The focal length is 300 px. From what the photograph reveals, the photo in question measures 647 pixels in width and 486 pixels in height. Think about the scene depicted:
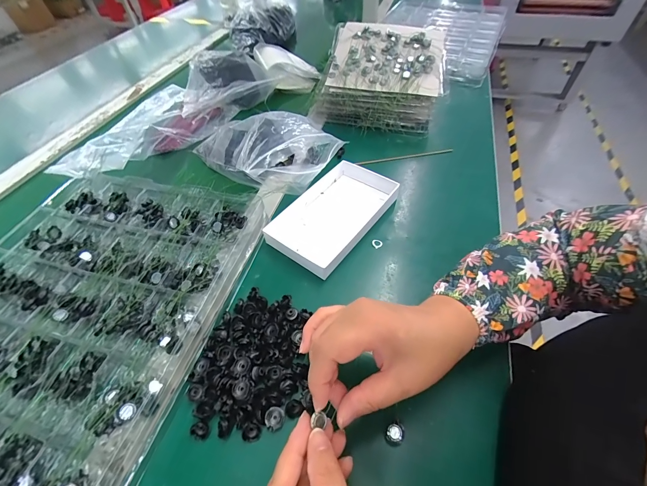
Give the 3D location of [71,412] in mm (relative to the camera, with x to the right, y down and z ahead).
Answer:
(-221, 149, 260)

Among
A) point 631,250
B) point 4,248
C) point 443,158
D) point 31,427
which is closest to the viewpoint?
point 631,250

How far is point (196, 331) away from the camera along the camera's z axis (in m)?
0.31

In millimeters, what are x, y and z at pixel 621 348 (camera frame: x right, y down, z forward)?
(268, 94, 266)

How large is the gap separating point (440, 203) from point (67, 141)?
27.27 inches

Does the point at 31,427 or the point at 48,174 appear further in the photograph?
the point at 48,174

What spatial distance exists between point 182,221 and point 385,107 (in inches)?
14.79

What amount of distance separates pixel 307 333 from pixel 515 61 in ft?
8.86

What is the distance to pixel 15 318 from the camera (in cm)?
33.0

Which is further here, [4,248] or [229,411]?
[4,248]

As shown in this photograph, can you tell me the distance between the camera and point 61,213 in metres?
0.41

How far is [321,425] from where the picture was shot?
0.20 metres

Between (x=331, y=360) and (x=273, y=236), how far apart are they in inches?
8.22

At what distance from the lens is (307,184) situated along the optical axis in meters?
0.41

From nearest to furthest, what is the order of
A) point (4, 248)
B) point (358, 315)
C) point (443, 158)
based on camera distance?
point (358, 315) < point (4, 248) < point (443, 158)

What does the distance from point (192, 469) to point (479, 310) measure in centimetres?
26.8

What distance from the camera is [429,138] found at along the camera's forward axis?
53.0cm

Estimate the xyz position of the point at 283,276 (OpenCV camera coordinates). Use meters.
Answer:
(-0.049, 0.040, 0.359)

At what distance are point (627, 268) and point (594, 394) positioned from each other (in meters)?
0.13

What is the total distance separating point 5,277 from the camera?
0.35 m

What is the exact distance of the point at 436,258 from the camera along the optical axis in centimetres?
37.3

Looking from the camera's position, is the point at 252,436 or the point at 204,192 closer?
the point at 252,436

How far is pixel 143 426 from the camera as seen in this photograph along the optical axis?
0.26m
